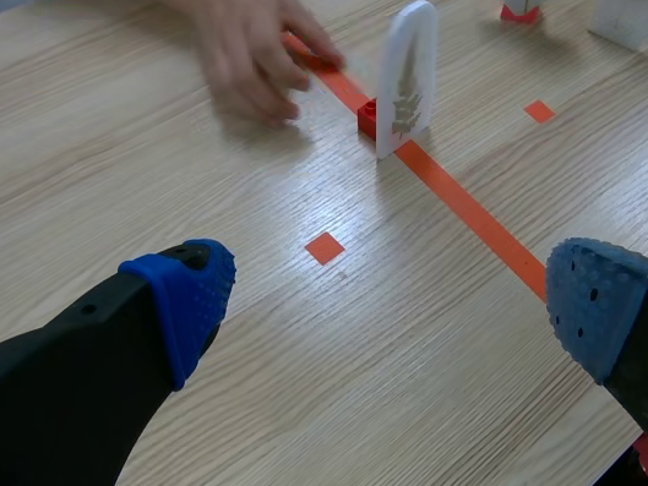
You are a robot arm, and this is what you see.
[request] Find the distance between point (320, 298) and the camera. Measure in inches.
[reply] about 12.5 inches
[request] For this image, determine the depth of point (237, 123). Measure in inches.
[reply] about 15.3 inches
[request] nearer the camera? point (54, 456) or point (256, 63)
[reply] point (54, 456)
